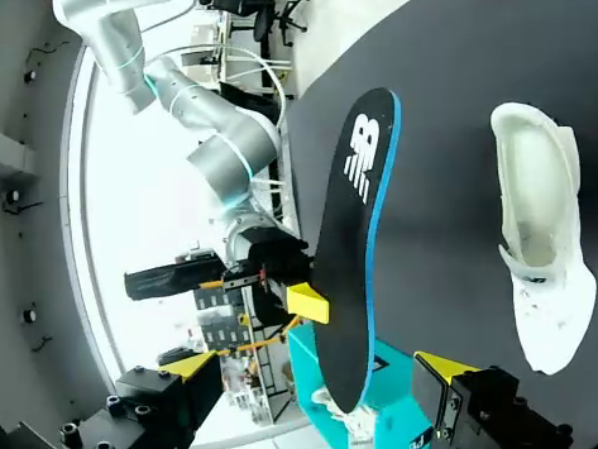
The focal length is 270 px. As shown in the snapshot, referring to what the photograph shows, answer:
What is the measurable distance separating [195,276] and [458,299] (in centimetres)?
219.8

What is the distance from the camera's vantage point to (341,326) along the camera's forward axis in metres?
0.188

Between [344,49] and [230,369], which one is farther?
[230,369]

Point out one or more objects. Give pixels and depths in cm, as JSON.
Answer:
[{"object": "shoe", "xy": [540, 235], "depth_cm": 20.4}, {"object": "insole", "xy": [353, 262], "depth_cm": 17.0}]

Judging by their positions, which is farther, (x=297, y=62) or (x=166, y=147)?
(x=166, y=147)

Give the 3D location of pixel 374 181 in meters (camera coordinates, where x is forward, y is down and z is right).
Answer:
(0.150, -0.026, 0.044)

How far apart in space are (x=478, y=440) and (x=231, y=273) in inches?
10.12

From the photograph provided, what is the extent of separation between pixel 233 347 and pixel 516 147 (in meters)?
2.897

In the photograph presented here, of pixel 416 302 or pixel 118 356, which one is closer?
pixel 416 302

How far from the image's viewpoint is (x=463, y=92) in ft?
0.988

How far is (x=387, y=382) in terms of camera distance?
0.383m

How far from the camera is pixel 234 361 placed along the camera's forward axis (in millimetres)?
2939

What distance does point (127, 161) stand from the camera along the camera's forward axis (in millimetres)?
2585

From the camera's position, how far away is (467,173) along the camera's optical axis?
32.3cm

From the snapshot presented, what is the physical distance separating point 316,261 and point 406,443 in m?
0.429

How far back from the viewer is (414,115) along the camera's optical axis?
0.399 meters

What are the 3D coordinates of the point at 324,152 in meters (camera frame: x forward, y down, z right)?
(0.696, -0.194, 0.065)

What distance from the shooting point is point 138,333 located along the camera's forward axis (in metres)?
2.621
